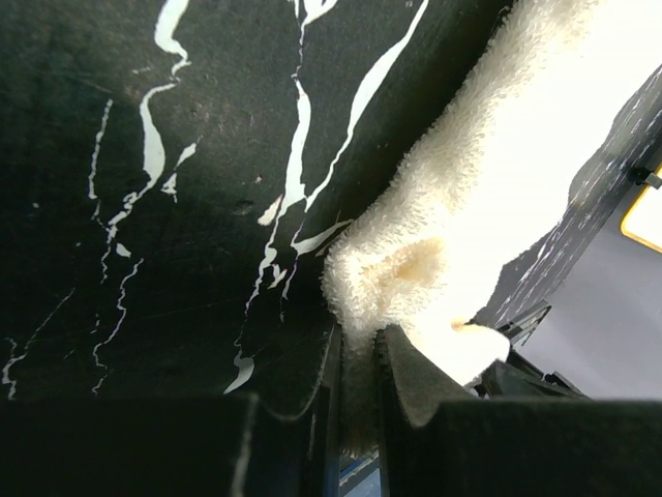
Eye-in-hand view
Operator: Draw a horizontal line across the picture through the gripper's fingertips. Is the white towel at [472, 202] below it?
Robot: No.
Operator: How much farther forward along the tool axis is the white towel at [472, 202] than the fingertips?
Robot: Approximately 0.6 cm.
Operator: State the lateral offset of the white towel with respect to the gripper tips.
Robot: Right 3.0 cm.
